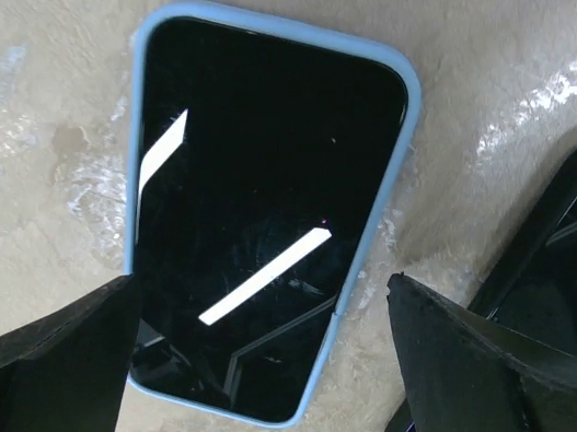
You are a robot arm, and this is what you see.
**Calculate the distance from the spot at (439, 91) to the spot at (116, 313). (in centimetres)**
Just about 10.4 centimetres.

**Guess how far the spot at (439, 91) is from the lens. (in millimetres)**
Depth: 130 millimetres.

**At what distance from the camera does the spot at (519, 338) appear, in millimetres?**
96 millimetres or so.

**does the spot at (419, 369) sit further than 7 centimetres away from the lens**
Yes.

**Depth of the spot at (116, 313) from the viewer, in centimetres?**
It's 12.2 centimetres away.

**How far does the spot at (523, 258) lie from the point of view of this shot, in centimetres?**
14.1 centimetres, roughly.

